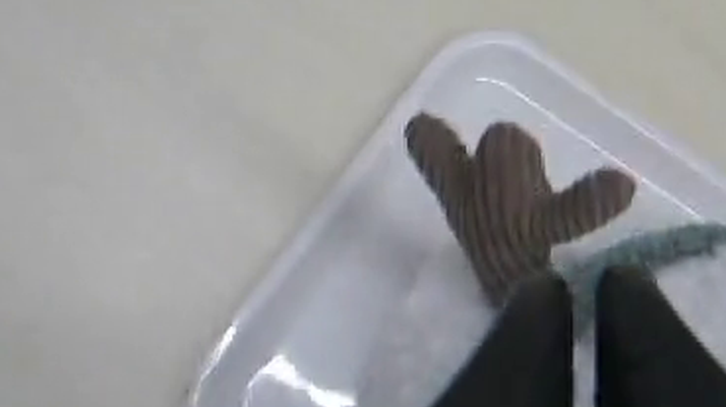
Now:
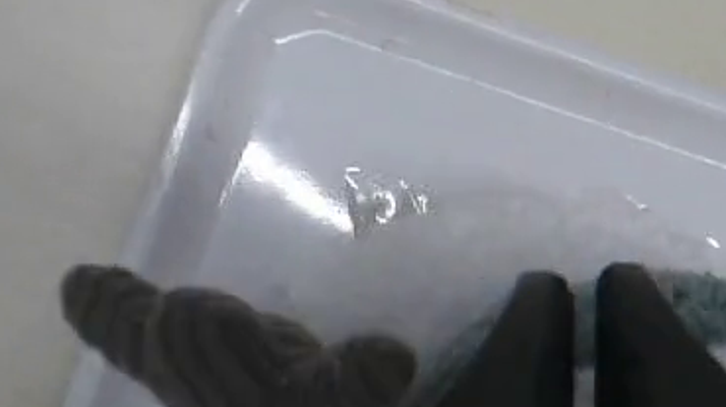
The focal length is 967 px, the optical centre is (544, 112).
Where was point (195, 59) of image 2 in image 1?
[411, 86]
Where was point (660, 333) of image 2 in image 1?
on the gripper
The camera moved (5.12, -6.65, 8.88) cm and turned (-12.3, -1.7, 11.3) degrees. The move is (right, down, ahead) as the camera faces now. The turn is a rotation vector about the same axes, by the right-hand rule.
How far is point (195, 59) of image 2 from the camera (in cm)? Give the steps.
Match in image 1: (411, 86)
Lens distortion: small
Corrected for the turn = (411, 86) rotated by (12.3, 1.7, -11.3) degrees = (414, -100)
Shift in x = 414 - 195 = 219 px
Pixels from centre = 414 - 544 = -130 px
Depth = (focal length * move right - pixels from centre * move ahead) / shift = (967 * 5.12 - (-130) * 8.88) / 219 = (4951.04 - (-1154.4)) / 219 = 6105.44 / 219 = 27.9 cm
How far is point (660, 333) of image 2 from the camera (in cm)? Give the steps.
Match in image 1: it moves with the camera, so can't triangulate
Estimated depth: about 9.7 cm
